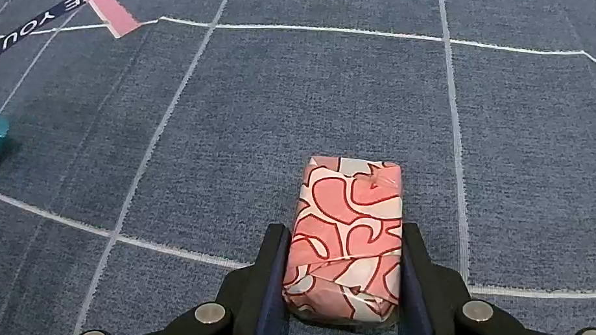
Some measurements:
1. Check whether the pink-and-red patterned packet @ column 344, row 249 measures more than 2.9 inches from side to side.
No
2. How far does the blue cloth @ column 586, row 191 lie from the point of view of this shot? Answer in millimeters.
The blue cloth @ column 586, row 191 sits 139 millimeters from the camera.
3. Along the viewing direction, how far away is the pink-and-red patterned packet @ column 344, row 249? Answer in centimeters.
The camera sees the pink-and-red patterned packet @ column 344, row 249 at a depth of 10.4 centimeters.
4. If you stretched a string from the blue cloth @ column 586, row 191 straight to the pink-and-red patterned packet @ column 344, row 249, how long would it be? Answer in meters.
A string stretched from the blue cloth @ column 586, row 191 to the pink-and-red patterned packet @ column 344, row 249 would measure 0.104 meters.
